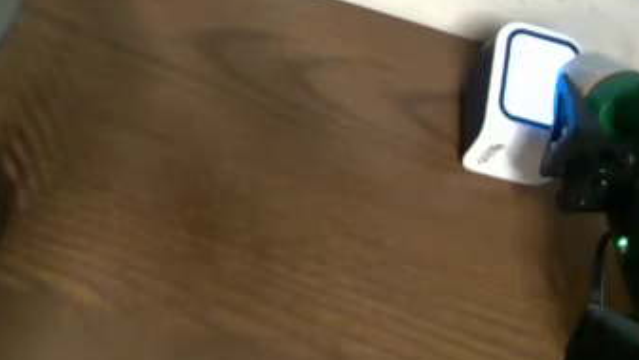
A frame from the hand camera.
Work out how far the surface at (148,237) is from the camera's viewpoint.
A) 28 inches
B) 43 inches
C) 66 inches
D) 19 inches
D
Need depth of the surface at (50,180) from the camera.
A) 18 inches
B) 28 inches
A
Give me the depth of the surface at (219,207).
A) 20 inches
B) 33 inches
C) 12 inches
A
In this picture, how far from the camera is the surface at (473,141)?
A) 67 inches
B) 38 inches
C) 22 inches
C
How far apart, point to point, are the surface at (148,237) and the surface at (50,180)?
A) 2 inches
B) 4 inches
B
Tell me the distance from the viewpoint to the surface at (80,196).
A) 10 inches
B) 18 inches
B
Compute the depth of the surface at (55,127) in camera coordinates.
A) 19 inches
B) 75 inches
C) 150 inches
D) 38 inches
A
